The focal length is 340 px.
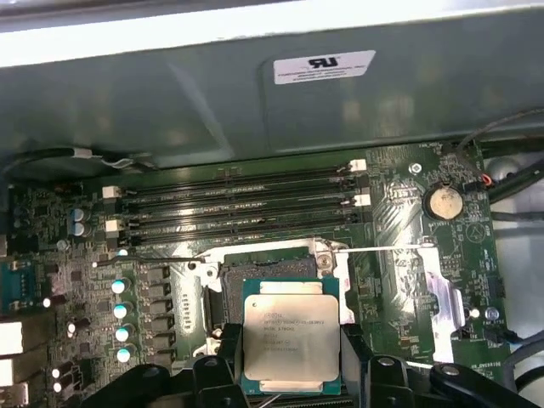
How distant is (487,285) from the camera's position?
208 mm

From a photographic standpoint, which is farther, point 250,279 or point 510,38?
point 250,279

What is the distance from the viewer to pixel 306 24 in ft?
0.22

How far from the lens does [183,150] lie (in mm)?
193

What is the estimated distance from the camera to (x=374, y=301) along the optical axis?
0.21m

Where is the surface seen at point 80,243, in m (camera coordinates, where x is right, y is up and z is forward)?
(-0.121, -0.023, 0.214)

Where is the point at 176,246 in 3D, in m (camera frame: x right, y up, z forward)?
(-0.059, -0.024, 0.212)

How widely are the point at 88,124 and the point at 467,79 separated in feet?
0.49

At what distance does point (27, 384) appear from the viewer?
0.639 feet

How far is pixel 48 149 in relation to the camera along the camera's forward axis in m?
0.16

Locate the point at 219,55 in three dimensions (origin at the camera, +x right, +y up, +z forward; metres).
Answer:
(-0.014, 0.041, 0.092)

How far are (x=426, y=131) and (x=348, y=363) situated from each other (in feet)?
0.46

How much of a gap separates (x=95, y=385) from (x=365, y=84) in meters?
0.23

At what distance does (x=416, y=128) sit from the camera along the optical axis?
190 millimetres

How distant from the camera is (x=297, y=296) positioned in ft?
0.51

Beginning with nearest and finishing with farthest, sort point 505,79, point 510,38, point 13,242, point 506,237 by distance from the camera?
point 510,38 < point 505,79 < point 13,242 < point 506,237

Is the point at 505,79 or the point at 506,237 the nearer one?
the point at 505,79

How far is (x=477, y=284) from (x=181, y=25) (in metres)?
0.22

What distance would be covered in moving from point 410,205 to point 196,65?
16.4 centimetres

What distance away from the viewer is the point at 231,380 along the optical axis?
0.10 metres

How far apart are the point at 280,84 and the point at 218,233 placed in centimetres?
11.8

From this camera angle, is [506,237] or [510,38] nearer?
[510,38]

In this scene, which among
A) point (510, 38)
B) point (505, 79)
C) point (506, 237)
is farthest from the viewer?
point (506, 237)
